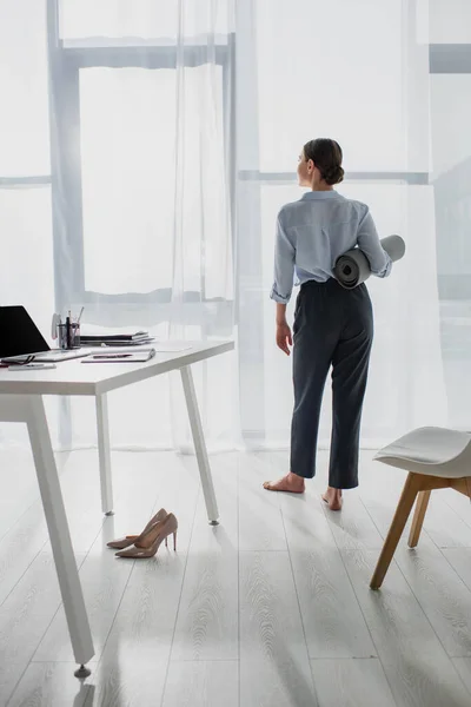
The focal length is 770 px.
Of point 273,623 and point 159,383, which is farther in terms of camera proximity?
point 159,383

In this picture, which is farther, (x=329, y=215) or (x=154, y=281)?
(x=154, y=281)

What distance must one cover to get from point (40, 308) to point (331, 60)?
1858mm

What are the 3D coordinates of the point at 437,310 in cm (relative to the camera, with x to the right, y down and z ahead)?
(99, -21, 378)

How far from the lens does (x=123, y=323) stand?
382cm

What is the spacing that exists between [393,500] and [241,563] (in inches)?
35.9

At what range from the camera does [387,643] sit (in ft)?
5.78

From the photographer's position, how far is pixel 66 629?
73.4 inches

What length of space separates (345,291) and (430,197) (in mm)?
1208

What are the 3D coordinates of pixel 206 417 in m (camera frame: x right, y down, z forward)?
(-0.14, 0.32, 3.79)

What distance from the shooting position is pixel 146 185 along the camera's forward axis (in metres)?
3.76

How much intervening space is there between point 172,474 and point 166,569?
45.6 inches

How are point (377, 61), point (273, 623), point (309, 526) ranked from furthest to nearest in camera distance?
1. point (377, 61)
2. point (309, 526)
3. point (273, 623)

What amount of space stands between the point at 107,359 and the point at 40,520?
40.1 inches

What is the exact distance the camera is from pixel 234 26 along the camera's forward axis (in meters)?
3.66

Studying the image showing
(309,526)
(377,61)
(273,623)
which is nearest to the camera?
(273,623)

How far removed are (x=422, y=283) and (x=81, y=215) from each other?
5.62ft

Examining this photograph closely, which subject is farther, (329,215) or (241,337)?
(241,337)

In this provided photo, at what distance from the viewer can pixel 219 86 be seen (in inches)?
145

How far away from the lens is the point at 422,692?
1550 millimetres

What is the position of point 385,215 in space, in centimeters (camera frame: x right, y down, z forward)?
(73, -67, 373)

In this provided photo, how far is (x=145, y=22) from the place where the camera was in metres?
3.68

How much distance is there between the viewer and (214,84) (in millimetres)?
3660
